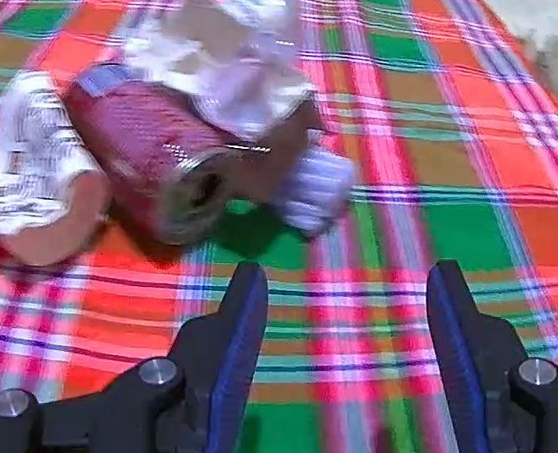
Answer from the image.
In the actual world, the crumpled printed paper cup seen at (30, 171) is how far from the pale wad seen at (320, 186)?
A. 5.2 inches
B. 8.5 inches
A.
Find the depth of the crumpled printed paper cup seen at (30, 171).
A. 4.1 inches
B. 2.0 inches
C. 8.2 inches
C.
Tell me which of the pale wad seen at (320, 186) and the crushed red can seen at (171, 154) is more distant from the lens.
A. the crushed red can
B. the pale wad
B.
